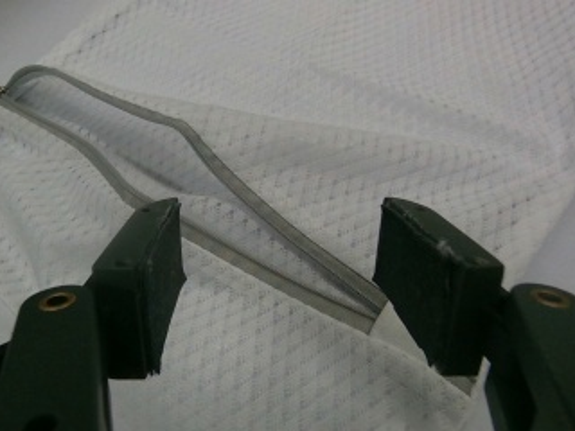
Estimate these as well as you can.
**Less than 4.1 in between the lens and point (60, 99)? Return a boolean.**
False

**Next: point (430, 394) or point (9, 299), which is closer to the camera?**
point (430, 394)

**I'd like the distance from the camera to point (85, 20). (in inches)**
9.9

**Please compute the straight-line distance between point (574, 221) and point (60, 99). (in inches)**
10.1

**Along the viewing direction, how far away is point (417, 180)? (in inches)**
7.0

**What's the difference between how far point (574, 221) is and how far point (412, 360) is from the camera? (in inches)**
1.1

